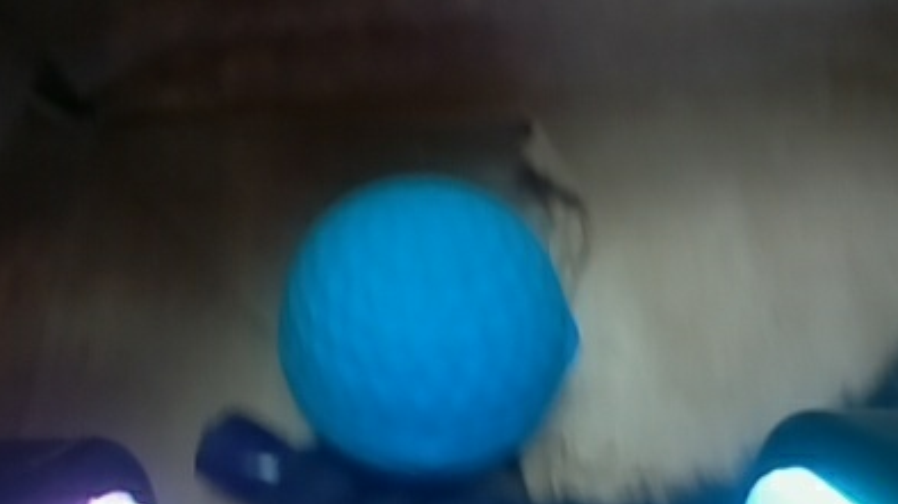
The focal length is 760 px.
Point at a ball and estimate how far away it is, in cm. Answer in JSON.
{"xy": [429, 331], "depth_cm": 9.4}
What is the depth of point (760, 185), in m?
0.134
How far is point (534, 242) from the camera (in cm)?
10.6
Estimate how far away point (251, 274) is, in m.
0.136
